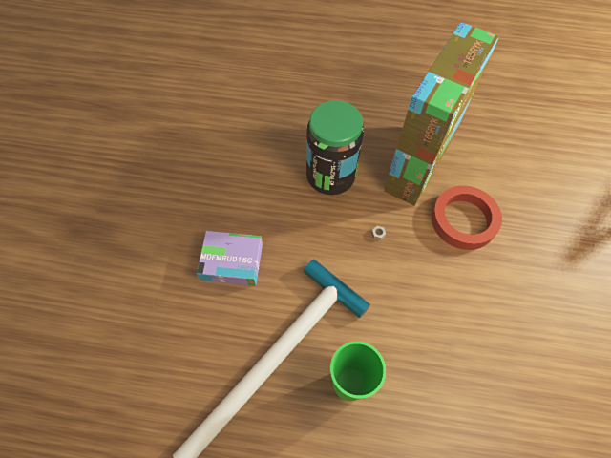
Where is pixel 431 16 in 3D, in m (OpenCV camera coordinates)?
(0.274, -0.459, 0.995)

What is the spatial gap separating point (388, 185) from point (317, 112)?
0.180 meters

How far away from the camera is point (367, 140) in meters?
0.840

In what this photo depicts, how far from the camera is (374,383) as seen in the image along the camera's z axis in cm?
57.7

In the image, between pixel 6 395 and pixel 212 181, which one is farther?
pixel 212 181

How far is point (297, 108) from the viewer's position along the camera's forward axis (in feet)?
2.867

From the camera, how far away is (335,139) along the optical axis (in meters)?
0.657

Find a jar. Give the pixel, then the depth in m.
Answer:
[333,146], 0.667 m

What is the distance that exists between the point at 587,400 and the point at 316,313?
0.392m

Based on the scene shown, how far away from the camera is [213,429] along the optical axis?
59.4 centimetres

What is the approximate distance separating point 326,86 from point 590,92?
51.4cm

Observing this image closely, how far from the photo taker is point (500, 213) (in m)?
0.744

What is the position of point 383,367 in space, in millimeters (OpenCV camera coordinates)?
(93, 166, 549)

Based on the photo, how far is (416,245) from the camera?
29.24 inches

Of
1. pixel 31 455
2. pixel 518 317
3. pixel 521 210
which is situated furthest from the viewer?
pixel 521 210

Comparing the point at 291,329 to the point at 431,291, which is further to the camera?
the point at 431,291

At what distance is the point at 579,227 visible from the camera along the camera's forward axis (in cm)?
76.0

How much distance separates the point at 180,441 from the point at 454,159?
2.062 feet
